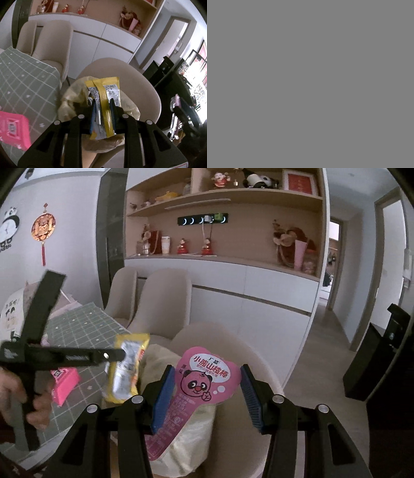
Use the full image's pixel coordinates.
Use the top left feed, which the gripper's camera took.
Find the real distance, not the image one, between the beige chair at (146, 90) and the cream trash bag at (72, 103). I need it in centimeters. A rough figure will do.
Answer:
24 centimeters
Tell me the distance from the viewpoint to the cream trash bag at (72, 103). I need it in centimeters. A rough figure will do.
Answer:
19 centimeters
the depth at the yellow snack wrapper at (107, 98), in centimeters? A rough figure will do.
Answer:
11 centimeters
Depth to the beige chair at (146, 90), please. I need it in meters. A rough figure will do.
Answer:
0.25 meters
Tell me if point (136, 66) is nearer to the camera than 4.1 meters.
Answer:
yes
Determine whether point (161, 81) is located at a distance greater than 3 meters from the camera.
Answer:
no
